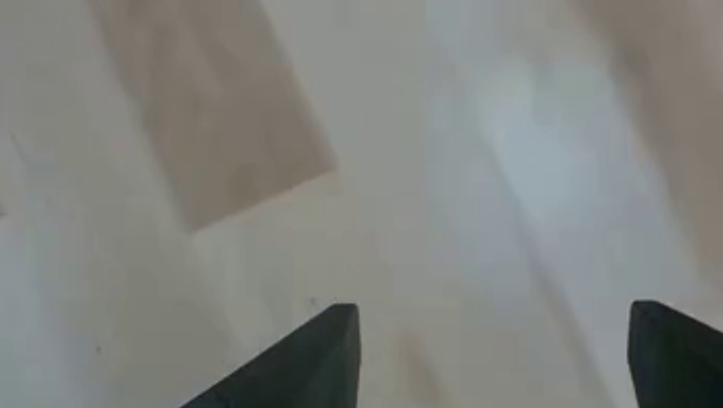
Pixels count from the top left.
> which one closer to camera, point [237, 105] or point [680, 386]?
point [680, 386]
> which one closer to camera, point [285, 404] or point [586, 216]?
point [285, 404]
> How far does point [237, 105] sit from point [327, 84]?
around 2.6cm
